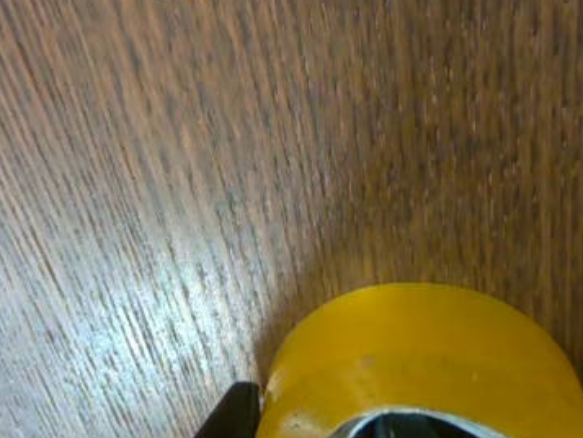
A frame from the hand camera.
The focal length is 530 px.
Operator: Does the surface at (40, 321) fall at a range of less than 30 cm from the camera?
Robot: yes
Operator: Find the real distance, not the image one, between the surface at (4, 424) and the surface at (40, 321). Use cm. Leave out the unit.
Robot: 3.2
Operator: Next, the distance between the surface at (51, 36) and the surface at (270, 129). Use cm. Leave out the unit.
Robot: 3.4
Operator: How much distance lies between the surface at (397, 330) and the surface at (364, 316), point to point (cm)? Leave out the unit.
Robot: 0.7
Operator: Camera distance of the surface at (397, 330) (cm)? Leave out the unit.
Robot: 7.6
Operator: Estimate the extra distance from the camera to the surface at (4, 424) compared with the surface at (51, 36). Use cm. Leave out the unit.
Robot: 3.9
Operator: What's the distance from my viewpoint to the surface at (364, 316) (cm)? Leave out the unit.
Robot: 8.1
Operator: How far from the camera would you say the surface at (270, 129) is (cm)? Leave out the unit.
Robot: 8.0
